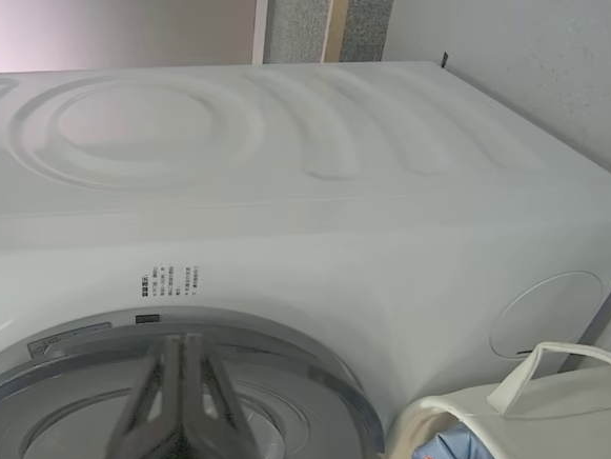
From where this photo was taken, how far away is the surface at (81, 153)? 479 mm
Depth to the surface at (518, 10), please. 723 mm
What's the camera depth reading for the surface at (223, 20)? 1199 mm
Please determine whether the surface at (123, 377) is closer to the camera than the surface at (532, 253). Yes
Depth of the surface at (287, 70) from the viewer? 742 mm
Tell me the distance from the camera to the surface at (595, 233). 511 mm
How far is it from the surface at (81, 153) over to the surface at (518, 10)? 560 mm
